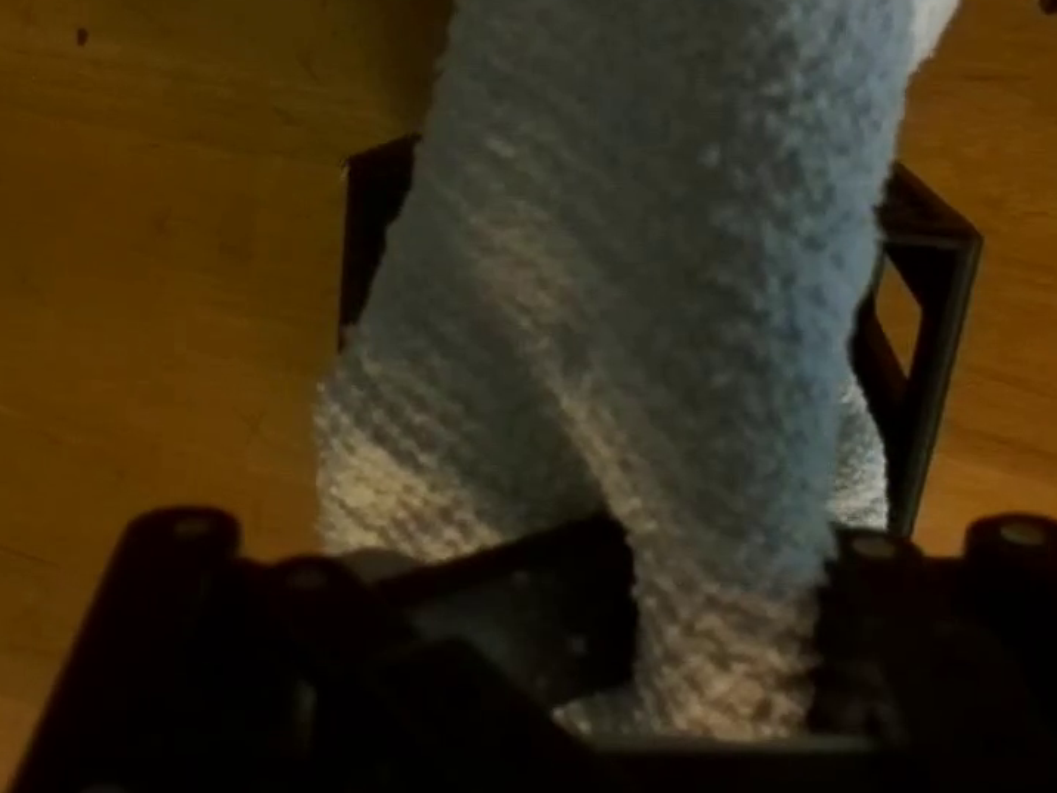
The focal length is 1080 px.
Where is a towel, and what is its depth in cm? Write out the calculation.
Pixel: (597, 361)
Opposite edges: (405, 209), (865, 286)
Size in pixels = sqrt((865 - 405)**2 + (286 - 209)**2) = 466 px
Actual size ~ 5.9 cm
Distance = focal length * actual size / size in pixels = 1080 * 5.9 / 466 = 13.7 cm
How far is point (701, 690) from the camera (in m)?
0.123
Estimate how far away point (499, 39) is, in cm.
13.8
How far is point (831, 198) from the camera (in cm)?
12.4
